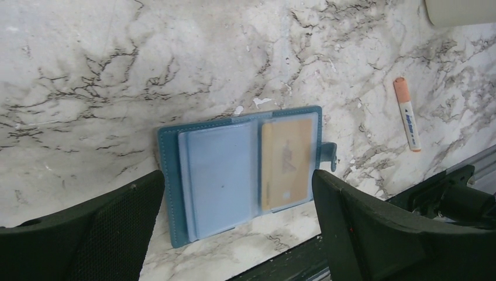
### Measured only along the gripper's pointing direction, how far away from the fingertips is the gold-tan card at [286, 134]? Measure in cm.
7.4 centimeters

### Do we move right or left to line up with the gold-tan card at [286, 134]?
right

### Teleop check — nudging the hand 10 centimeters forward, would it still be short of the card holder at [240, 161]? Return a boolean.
false

